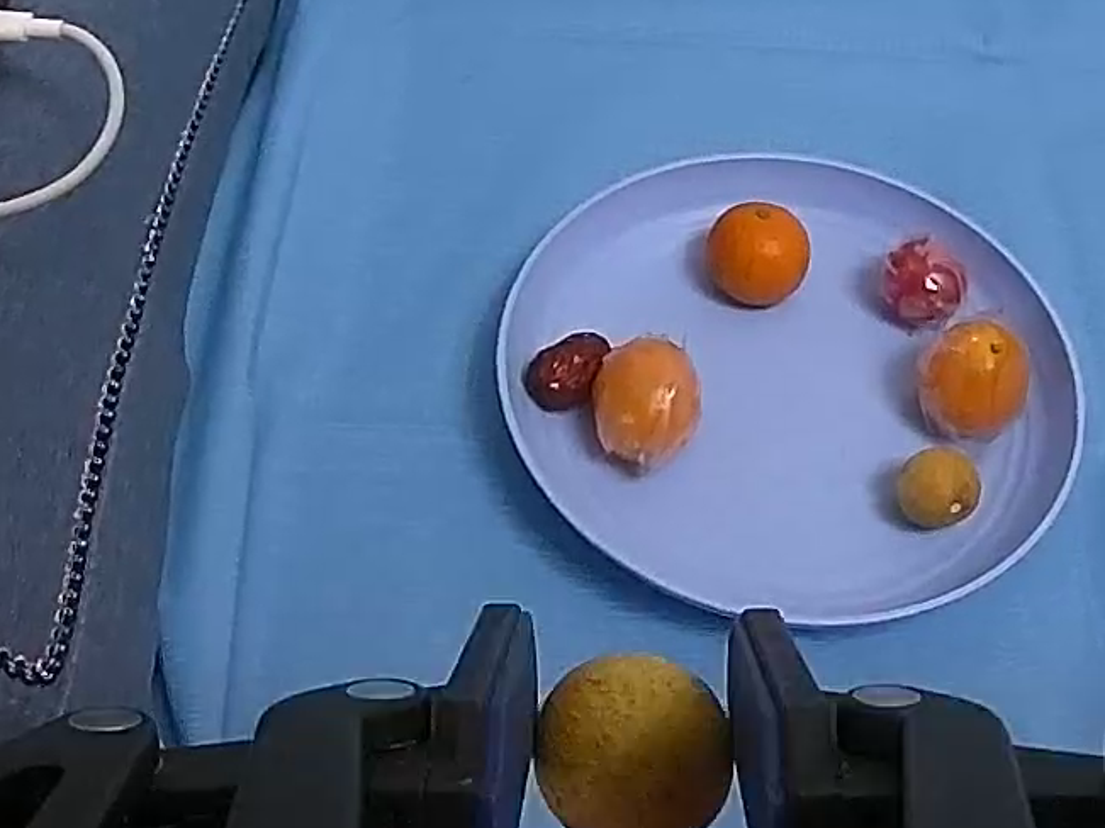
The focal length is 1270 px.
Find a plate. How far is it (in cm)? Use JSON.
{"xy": [791, 557], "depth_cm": 39.5}
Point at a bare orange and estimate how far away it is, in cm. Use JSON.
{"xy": [757, 255], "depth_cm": 44.9}
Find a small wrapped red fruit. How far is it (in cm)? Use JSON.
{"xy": [924, 285], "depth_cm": 44.4}
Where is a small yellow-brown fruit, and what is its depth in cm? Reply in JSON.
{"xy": [941, 489], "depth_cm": 39.3}
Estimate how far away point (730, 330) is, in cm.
45.2
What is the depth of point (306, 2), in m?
0.553
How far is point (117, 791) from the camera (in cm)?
8.4
